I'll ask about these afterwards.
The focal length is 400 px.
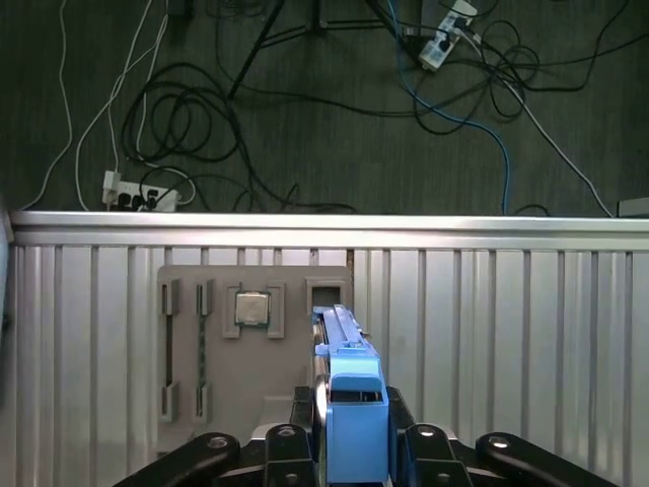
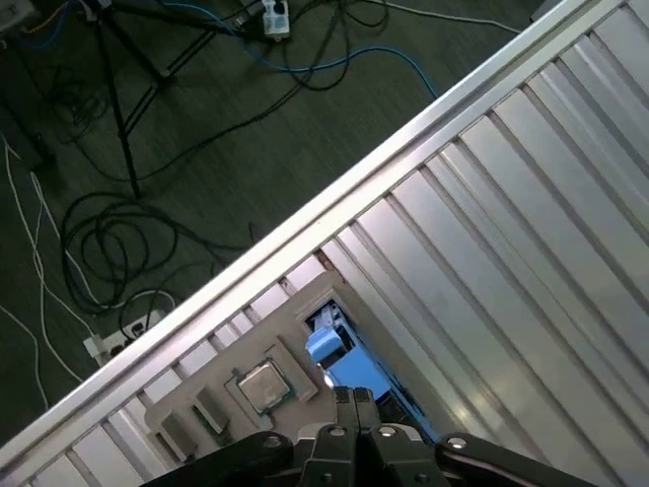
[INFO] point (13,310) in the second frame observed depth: 120.8 cm
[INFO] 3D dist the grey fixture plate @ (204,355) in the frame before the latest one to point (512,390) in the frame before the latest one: 34.4 cm
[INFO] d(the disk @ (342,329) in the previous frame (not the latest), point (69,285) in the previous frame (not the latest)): 37.6 cm
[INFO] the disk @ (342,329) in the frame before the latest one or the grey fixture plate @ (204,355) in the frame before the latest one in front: the disk
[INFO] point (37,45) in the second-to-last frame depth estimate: 128.8 cm
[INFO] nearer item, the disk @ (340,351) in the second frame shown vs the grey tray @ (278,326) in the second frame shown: the disk
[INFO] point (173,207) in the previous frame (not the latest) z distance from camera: 126.4 cm
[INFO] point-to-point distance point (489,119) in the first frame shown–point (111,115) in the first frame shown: 123.3 cm
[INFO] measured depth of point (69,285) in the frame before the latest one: 43.4 cm
